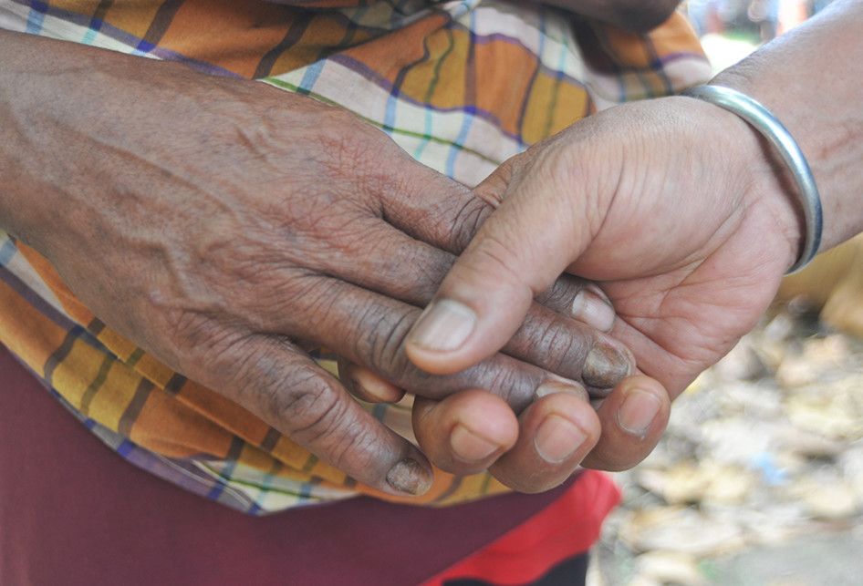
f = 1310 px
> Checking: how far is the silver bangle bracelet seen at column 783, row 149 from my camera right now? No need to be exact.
388 mm
